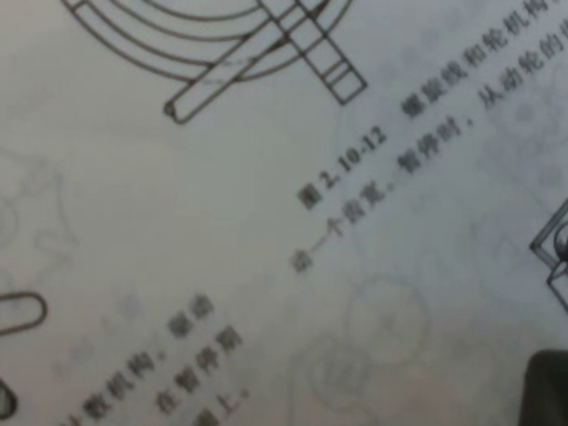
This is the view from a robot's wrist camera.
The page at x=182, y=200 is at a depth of 4.8 inches.
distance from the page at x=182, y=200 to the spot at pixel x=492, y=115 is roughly 1.8 inches
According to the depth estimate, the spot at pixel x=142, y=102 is 4.8 inches from the camera.
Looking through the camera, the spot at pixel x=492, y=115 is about 5.3 inches away.
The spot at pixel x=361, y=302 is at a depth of 5.0 inches.
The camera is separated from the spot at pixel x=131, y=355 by 4.6 inches.
